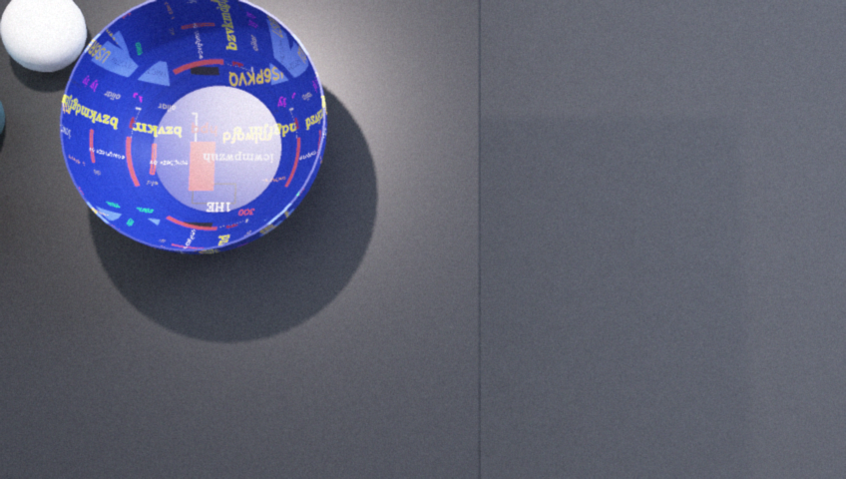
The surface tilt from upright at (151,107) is 48 deg.
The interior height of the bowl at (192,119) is 9.5 centimetres.
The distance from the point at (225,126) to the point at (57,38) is 14.9 centimetres.
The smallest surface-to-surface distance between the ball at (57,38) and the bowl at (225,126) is 4.3 centimetres.
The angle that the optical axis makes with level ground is 81 deg.
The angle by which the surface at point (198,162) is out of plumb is 90 deg.
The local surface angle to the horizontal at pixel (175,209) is 42 deg.
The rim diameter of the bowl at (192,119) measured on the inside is 19.6 centimetres.
